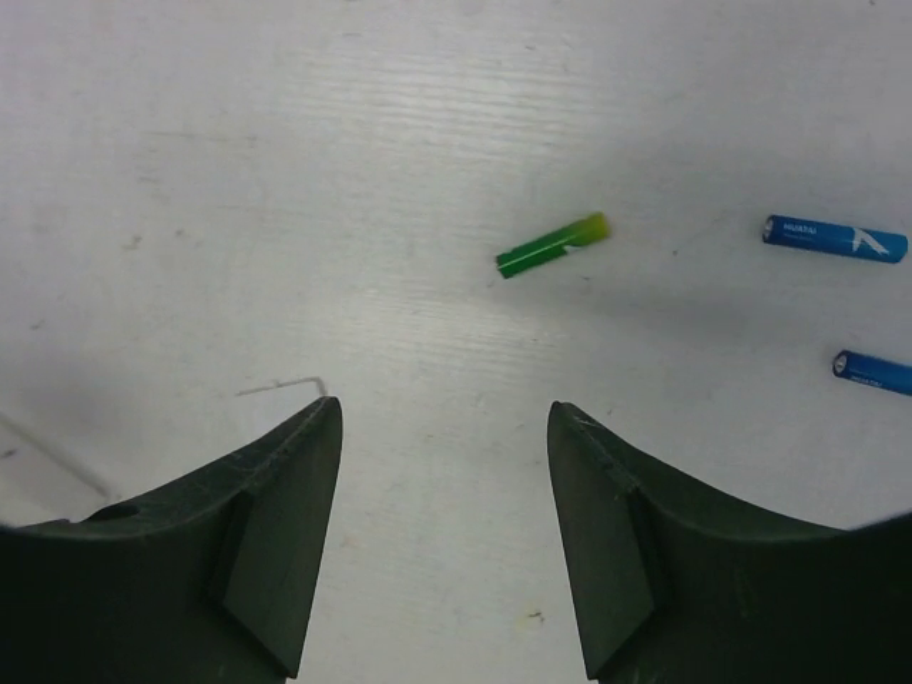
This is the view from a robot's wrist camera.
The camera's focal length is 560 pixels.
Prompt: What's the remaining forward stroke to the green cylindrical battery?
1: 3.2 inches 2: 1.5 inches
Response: 1: 3.2 inches

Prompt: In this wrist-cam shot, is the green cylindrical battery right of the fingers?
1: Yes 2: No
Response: 1: Yes

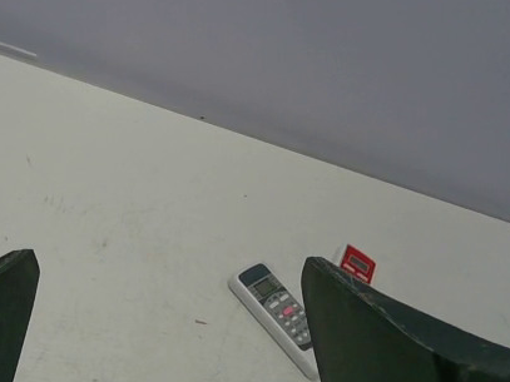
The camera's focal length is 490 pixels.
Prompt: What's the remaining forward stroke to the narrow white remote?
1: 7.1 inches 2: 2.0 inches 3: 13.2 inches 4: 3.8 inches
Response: 1: 7.1 inches

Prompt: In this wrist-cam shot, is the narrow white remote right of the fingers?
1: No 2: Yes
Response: 2: Yes

